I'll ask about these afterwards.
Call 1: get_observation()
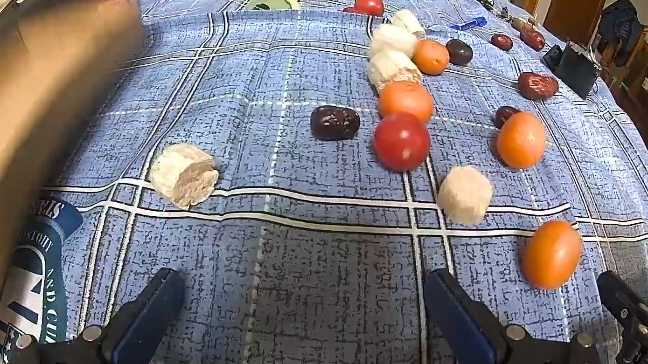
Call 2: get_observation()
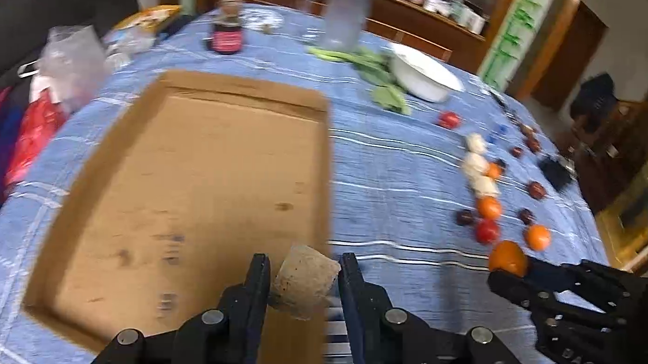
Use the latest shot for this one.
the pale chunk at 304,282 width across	0.023 m
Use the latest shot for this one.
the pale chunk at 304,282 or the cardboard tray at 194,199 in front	the pale chunk
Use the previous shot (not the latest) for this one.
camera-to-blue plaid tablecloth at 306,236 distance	0.124 m
